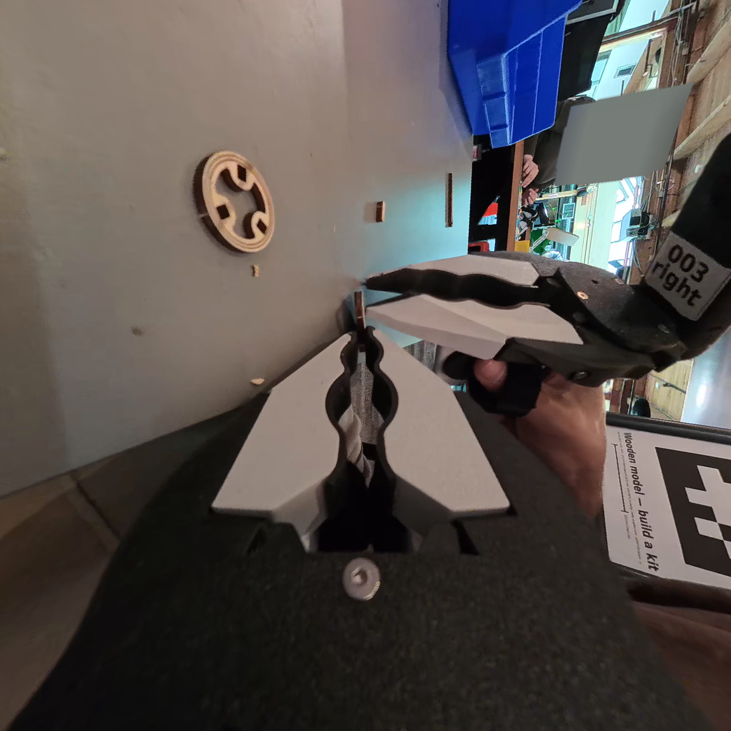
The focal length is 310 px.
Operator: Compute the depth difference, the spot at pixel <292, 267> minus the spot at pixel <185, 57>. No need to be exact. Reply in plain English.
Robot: The spot at pixel <292, 267> is 0.04 m farther back.
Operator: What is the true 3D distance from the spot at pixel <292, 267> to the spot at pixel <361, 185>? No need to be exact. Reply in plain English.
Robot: Just about 0.07 m.
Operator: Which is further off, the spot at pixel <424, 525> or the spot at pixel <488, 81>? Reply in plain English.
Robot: The spot at pixel <488, 81> is the more distant one.
